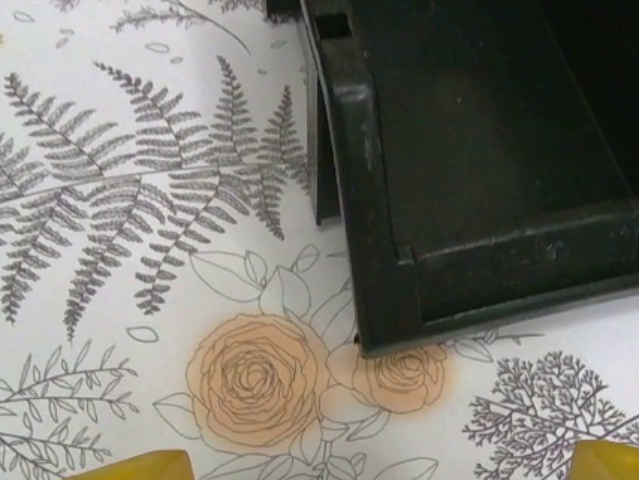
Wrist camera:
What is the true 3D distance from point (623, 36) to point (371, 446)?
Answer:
0.154 m
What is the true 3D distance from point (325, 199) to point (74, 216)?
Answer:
0.081 m
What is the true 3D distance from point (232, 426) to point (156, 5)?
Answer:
0.162 m
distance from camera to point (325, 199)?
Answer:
0.169 m
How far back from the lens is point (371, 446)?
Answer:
0.158 m
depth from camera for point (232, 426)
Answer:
0.161 m
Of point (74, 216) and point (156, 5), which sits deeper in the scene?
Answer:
point (156, 5)
